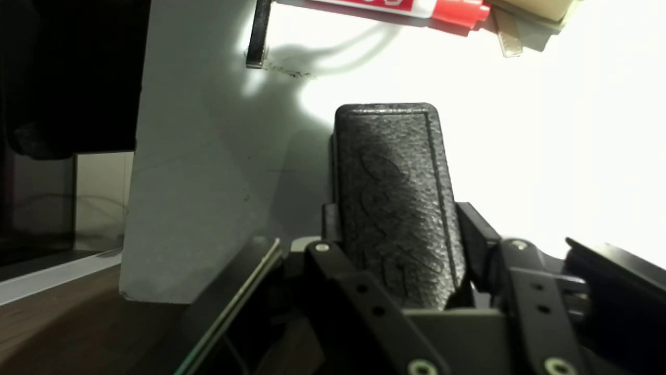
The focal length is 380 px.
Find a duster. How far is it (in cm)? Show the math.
Location: (388, 171)
Endpoints: (339, 215), (452, 198)
Size in pixels = sqrt((452 - 339)^2 + (215 - 198)^2) = 114 px
Actual size ≈ 4.7 cm
Depth = focal length * actual size / size in pixels = 380 * 4.7 / 114 = 15.7 cm
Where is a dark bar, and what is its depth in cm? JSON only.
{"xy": [258, 39], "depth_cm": 22.4}
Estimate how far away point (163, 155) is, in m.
0.225
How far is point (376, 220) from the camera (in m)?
0.152
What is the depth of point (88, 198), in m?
1.258
